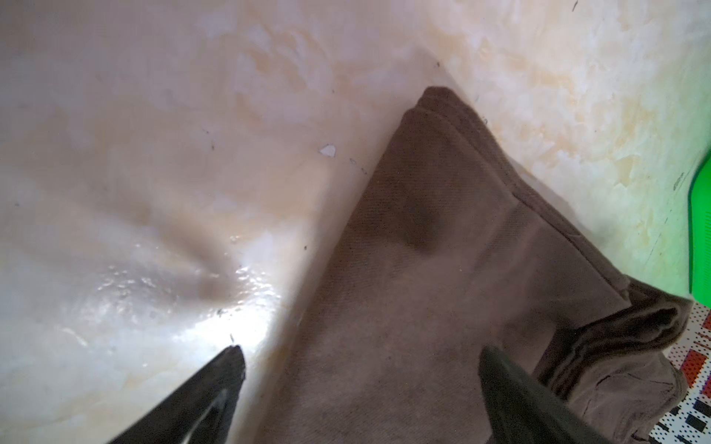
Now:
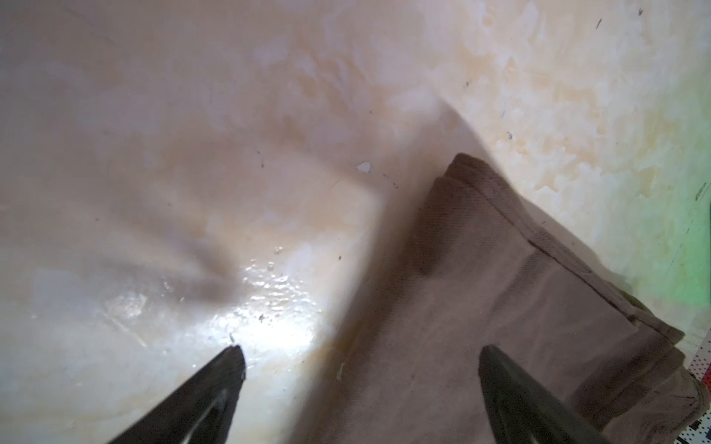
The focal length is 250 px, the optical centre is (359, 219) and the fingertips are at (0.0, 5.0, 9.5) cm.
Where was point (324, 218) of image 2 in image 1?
[285, 204]
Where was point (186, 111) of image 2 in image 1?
[120, 84]
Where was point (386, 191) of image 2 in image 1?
[353, 177]
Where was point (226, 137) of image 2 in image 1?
[169, 115]
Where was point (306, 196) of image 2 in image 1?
[264, 181]
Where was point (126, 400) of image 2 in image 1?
[66, 404]
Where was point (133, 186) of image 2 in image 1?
[61, 168]
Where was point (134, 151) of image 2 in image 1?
[59, 128]
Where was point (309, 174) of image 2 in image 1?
[267, 157]
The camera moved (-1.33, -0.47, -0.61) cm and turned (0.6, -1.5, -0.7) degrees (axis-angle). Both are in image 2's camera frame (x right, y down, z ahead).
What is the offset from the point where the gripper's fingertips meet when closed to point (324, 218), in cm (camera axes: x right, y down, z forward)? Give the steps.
Match in image 1: (285, 204)
Lens distortion: small
With the camera's turn undone = (285, 204) rotated by (-0.6, 1.5, 0.7) degrees = (292, 206)
Disparity in x = 292 - 324 = -32 px
Pixels from centre = 292 - 359 = -67 px
Depth = (focal length × move right - pixels from centre × move ahead) / disparity = (250 × (-1.33) - (-67) × (-0.61)) / (-32) = (-332.5 - 40.87) / (-32) = -373.37 / (-32) = 11.7 cm
Right of the camera = (x - centre x) × depth / focal length = (324 - 359) × 11.7 / 250 = -1.6 cm
Down from the camera = (y - centre y) × depth / focal length = (218 - 219) × 11.7 / 250 = 0.0 cm
Offset = (right, down, depth) - fingertips = (-1.6, 0.0, 11.7) - (0.0, 5.0, 9.5) = (-1.6, -5.0, 2.2) cm
Is that point where the fingertips would close? no
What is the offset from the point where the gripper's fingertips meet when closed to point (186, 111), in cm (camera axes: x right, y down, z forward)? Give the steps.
Match in image 1: (120, 84)
Lens distortion: small
With the camera's turn undone = (120, 84) rotated by (-0.6, 1.5, 0.7) degrees = (135, 88)
Disparity in x = 135 - 186 = -51 px
Pixels from centre = 135 - 359 = -224 px
Depth = (focal length × move right - pixels from centre × move ahead) / disparity = (250 × (-1.33) - (-224) × (-0.61)) / (-51) = (-332.5 - 136.64) / (-51) = -469.14 / (-51) = 9.2 cm
Right of the camera ≈ -6.4 cm
Down from the camera ≈ -3.8 cm
Offset = (right, down, depth) - fingertips = (-6.4, -3.8, 9.2) - (0.0, 5.0, 9.5) = (-6.4, -8.8, -0.3) cm
Is that point where the fingertips would close? no
